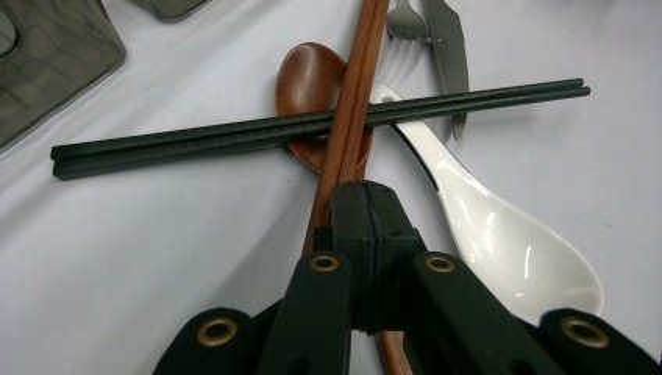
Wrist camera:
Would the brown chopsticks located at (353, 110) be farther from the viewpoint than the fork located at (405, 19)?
no
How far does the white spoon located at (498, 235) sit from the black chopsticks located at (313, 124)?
approximately 9.1 cm
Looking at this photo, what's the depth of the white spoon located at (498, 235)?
approximately 14.1 cm
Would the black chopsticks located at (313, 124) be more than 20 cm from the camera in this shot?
no
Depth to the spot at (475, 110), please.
approximately 15.7 cm
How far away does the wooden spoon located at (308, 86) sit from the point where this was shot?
approximately 15.5 cm
